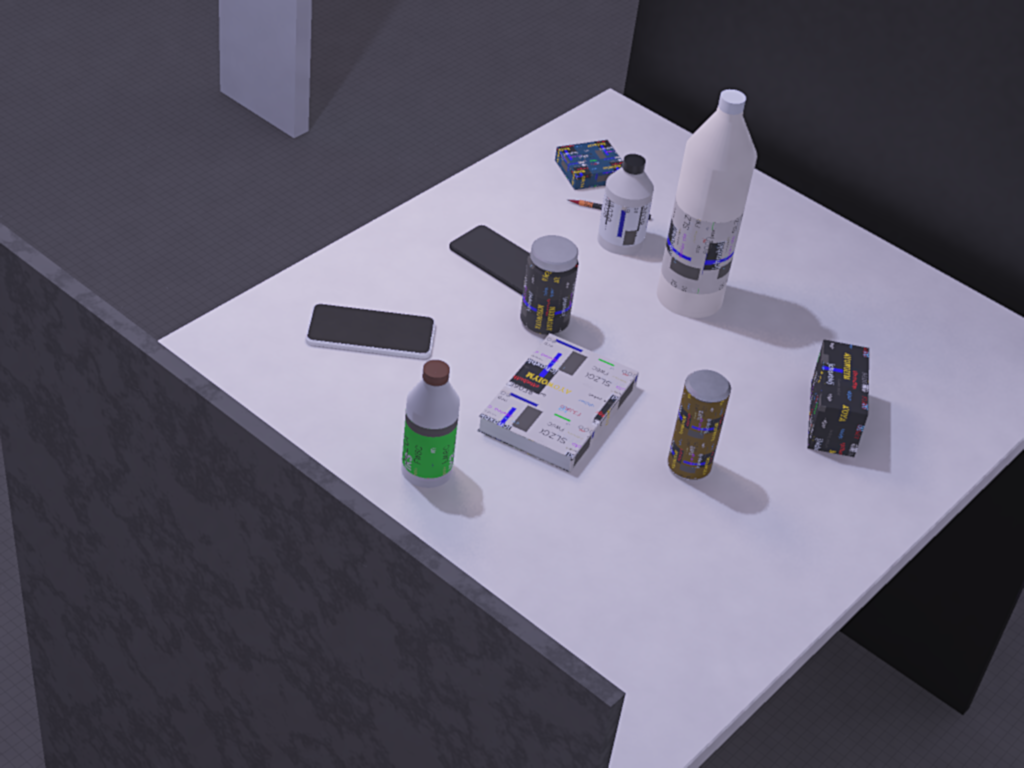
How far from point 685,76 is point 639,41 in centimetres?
9.4

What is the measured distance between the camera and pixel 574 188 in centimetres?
243.3

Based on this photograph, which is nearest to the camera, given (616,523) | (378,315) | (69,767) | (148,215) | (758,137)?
(616,523)

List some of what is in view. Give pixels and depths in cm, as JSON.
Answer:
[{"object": "box", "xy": [839, 398], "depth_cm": 205.3}, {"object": "phone", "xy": [493, 255], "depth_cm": 229.4}]

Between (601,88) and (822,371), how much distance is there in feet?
7.115

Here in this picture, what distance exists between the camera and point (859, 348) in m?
2.126

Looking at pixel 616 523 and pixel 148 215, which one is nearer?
pixel 616 523

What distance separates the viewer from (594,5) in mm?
4424

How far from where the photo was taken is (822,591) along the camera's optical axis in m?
1.919

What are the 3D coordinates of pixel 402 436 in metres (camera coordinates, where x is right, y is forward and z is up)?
(-0.129, 2.034, -0.062)

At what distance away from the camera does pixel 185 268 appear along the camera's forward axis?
3483 mm

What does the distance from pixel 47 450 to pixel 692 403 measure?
72.4 centimetres

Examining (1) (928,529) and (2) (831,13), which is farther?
(2) (831,13)

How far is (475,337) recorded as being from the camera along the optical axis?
7.150 feet

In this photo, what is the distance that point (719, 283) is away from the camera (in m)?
2.225

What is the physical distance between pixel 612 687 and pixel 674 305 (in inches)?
35.53

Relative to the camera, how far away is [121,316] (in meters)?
1.706

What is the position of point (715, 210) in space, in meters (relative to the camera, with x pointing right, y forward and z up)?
(0.251, 2.136, 0.214)
